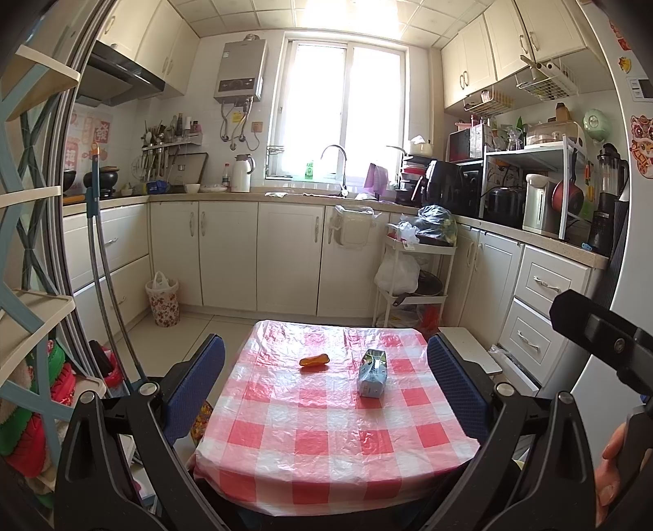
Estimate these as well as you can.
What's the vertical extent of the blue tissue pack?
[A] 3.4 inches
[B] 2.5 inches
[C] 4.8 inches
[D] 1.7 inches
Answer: [D]
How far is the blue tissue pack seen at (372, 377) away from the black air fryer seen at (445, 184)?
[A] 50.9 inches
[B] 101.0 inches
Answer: [A]
